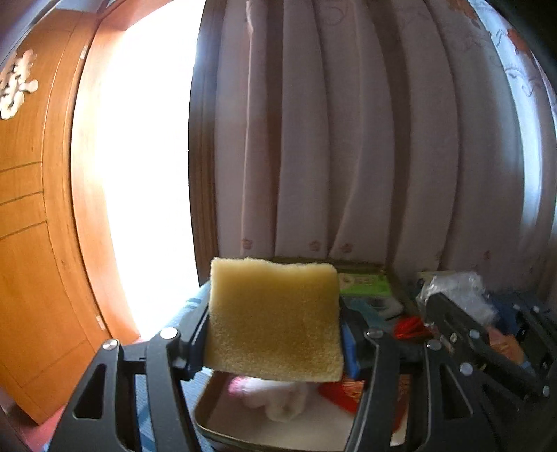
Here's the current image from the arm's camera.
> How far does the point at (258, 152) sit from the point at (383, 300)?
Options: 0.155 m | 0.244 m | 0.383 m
0.244 m
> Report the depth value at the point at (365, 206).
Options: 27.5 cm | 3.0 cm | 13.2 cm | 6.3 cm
27.5 cm
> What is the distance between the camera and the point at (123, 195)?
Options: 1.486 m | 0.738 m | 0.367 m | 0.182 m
0.738 m
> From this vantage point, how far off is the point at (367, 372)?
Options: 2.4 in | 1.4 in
2.4 in
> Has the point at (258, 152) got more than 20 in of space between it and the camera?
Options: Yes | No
No
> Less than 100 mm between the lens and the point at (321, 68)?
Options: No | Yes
No
